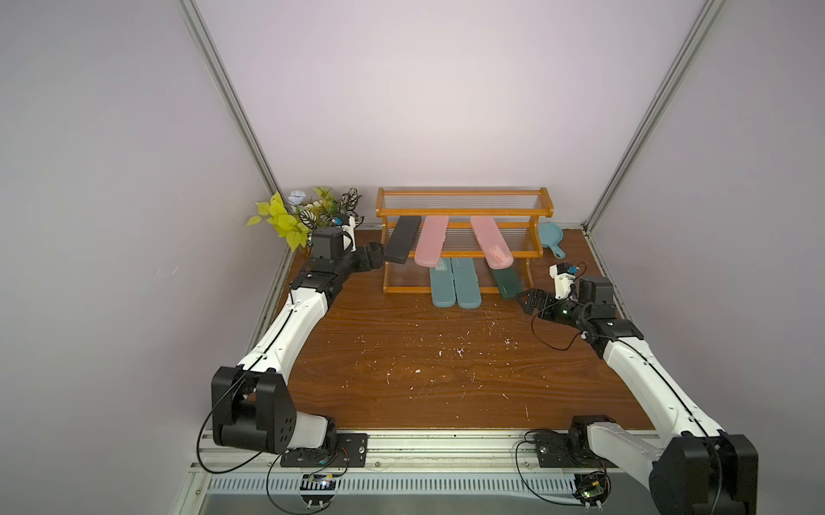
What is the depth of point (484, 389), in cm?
84.6
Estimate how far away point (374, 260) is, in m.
0.770
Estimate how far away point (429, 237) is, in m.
0.972
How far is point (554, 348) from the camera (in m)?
0.712
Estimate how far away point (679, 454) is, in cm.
39.4
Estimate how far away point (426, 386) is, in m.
0.849
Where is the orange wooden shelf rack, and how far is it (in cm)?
(489, 239), 96.0 cm
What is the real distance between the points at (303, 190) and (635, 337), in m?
0.925
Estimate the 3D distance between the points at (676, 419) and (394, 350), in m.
0.658
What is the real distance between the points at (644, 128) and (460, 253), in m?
0.655
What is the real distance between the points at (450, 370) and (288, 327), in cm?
52.4
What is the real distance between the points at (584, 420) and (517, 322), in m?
0.344
